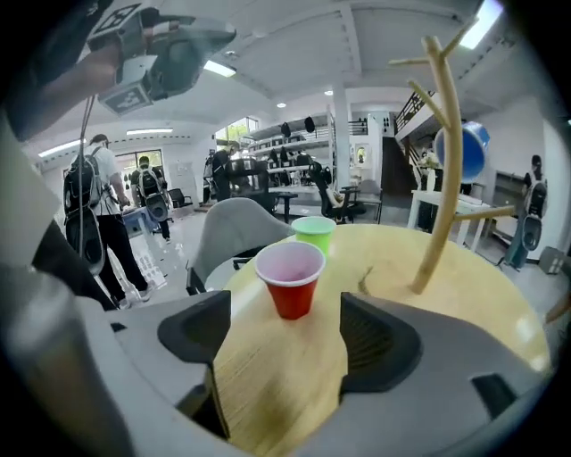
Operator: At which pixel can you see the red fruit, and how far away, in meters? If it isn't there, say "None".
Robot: None
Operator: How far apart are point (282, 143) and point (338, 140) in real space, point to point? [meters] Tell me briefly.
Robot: Looks like 1.06 m.
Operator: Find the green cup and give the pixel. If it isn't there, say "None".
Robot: (312, 231)
